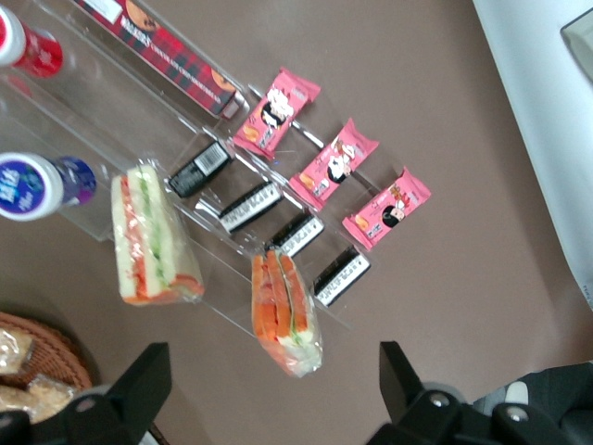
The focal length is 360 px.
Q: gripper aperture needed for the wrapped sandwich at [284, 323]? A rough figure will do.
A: 0.06 metres
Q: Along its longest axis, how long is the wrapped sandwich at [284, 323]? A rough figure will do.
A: 0.14 metres
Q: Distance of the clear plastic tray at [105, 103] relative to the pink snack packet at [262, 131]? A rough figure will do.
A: 0.22 metres
